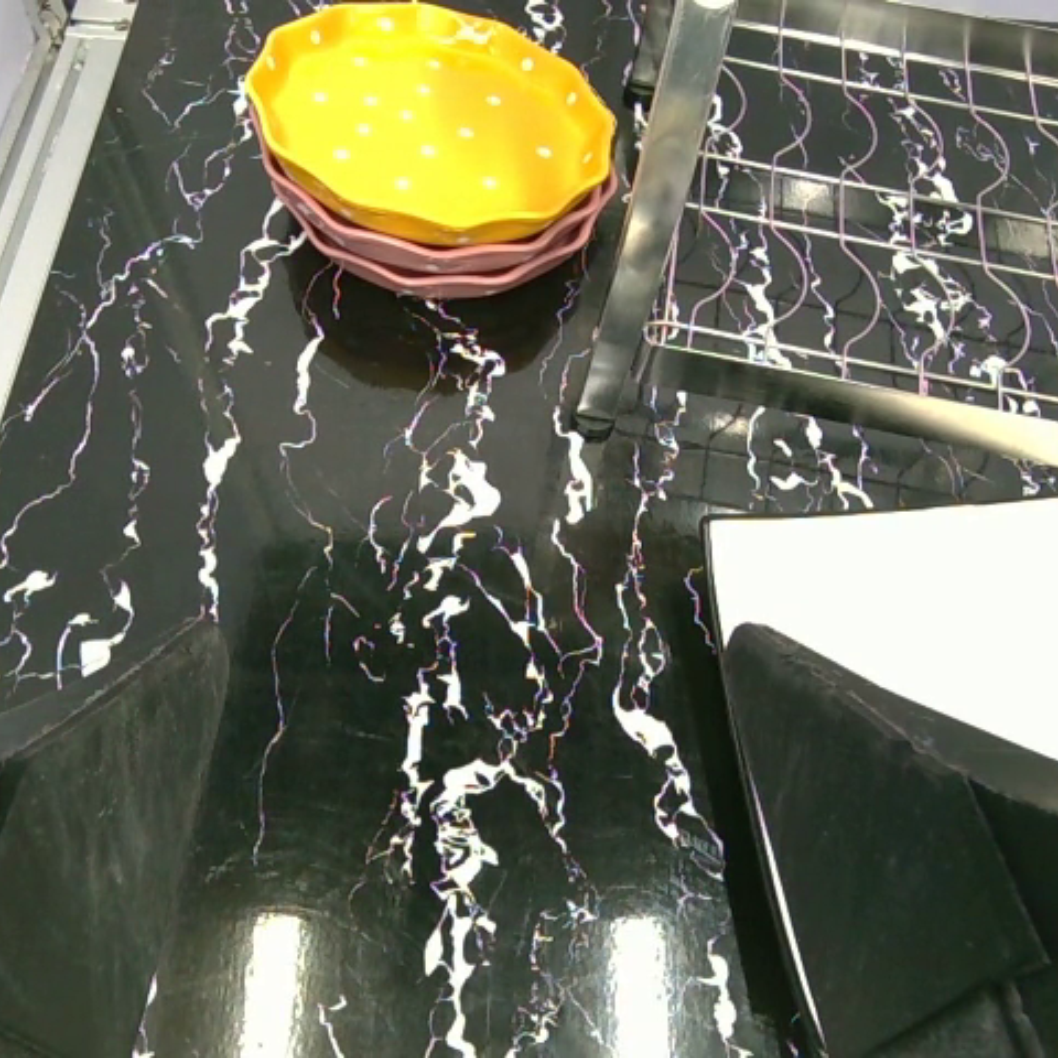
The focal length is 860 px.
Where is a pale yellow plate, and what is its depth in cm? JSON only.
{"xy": [430, 122], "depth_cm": 46.9}
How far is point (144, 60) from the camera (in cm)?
54.5
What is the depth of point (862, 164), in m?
0.54
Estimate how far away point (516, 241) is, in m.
0.44
